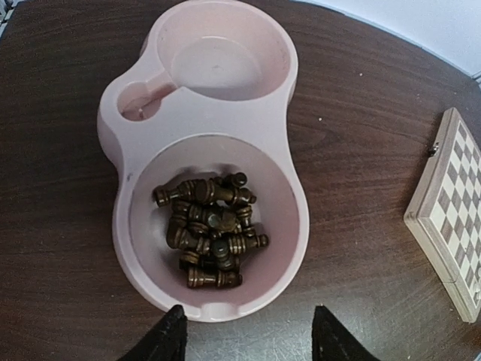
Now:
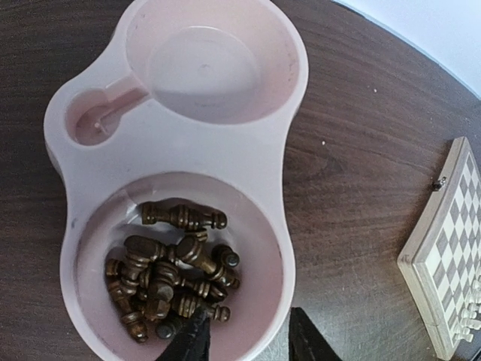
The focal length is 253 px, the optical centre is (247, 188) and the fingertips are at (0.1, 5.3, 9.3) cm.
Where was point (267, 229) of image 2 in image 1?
[279, 175]
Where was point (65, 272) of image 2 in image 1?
[121, 218]
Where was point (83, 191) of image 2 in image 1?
[136, 152]
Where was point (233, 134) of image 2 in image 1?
[245, 107]
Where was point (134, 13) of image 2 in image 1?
[159, 28]
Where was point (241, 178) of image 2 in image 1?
[255, 137]
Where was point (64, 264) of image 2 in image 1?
[120, 211]
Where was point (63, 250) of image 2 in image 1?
[119, 200]
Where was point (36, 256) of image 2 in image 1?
[85, 227]
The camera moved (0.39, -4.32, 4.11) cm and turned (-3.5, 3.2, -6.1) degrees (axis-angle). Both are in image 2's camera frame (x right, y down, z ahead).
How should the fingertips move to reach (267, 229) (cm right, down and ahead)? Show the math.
In image 1: (279, 175)
Lens distortion: small
Corrected for the turn = (279, 175) rotated by (3.5, -3.2, 6.1) degrees = (267, 162)
Disparity in y = 162 − 229 = -67 px
Pixels from centre = 162 − 188 = -26 px
Depth = (focal length × move down − pixels from centre × move ahead) ÷ disparity = (253 × (-4.32) − (-26) × 4.11) ÷ (-67) = (-1092.96 − (-106.86)) ÷ (-67) = -986.1 ÷ (-67) = 14.7 cm
Right of the camera = (x − centre x) × depth ÷ focal length = (267 − 247) × 14.7 ÷ 253 = 1.2 cm
Down from the camera = (y − centre y) × depth ÷ focal length = (229 − 188) × 14.7 ÷ 253 = 2.4 cm
From the fingertips = (right, down, depth) − fingertips = (1.2, 2.4, 14.7) − (0.1, 5.3, 9.3) = (1.1, -2.9, 5.4) cm
If I closed now, would that point be between the fingertips? no
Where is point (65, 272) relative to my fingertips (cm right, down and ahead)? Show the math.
In image 1: (121, 218)
Lens distortion: too large to triangulate
Depth by eye ≈ 10.3 cm
Right of the camera ≈ -9.5 cm
Down from the camera ≈ 4.4 cm
From the fingertips = (right, down, depth) − fingertips = (-9.5, 4.4, 10.3) − (0.1, 5.3, 9.3) = (-9.6, -0.9, 1.0) cm
If I closed now, would that point be between the fingertips? no
